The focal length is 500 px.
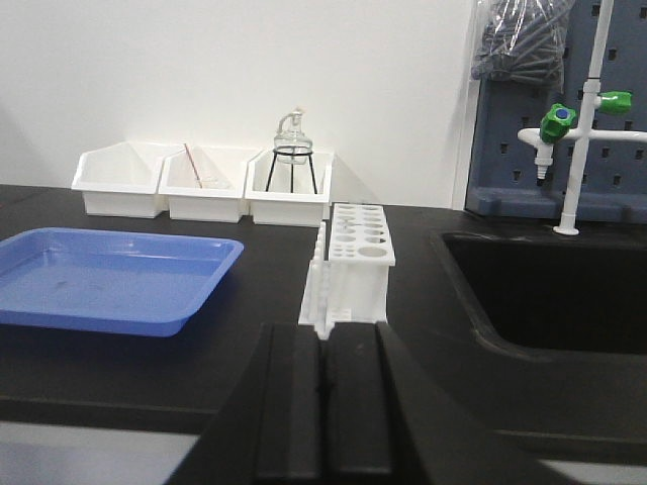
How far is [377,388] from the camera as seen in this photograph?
0.309 feet

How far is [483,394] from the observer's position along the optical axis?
459mm

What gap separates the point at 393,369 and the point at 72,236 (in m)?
0.76

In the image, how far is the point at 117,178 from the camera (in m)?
1.04

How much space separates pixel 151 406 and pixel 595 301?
0.82 m

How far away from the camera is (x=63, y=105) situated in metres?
1.10

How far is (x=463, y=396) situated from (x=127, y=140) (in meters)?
0.93

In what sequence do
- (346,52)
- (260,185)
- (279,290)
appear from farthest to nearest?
(346,52)
(260,185)
(279,290)

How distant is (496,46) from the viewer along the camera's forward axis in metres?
0.94

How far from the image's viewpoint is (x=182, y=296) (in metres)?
0.62

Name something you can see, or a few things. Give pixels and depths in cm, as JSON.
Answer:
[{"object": "rack", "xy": [356, 285], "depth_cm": 54.2}]

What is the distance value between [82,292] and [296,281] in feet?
0.88

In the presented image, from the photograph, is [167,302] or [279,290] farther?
[279,290]

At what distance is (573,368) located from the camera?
1.666ft

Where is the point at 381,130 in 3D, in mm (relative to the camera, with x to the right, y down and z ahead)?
(125, -211, 1082)

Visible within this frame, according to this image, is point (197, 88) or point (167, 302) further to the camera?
point (197, 88)

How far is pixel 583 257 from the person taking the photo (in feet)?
3.00

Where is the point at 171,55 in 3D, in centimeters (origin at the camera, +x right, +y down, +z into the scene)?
(-32.0, -36.5, 105.9)
